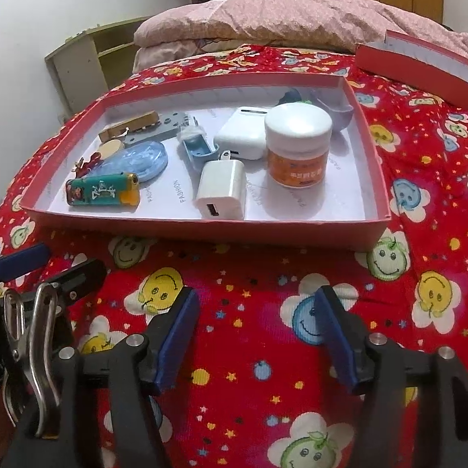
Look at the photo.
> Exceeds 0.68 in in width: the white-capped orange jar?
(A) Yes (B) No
A
